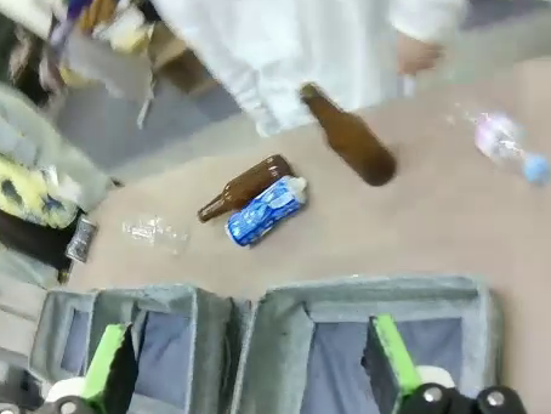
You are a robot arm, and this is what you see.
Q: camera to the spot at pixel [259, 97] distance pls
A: about 76.5cm
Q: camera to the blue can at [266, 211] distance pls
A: about 65.9cm
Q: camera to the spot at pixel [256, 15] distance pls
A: about 61.0cm
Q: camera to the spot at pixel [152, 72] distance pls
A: about 287.3cm
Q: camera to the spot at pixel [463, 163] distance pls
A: about 52.8cm
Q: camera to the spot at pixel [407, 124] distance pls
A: about 60.9cm
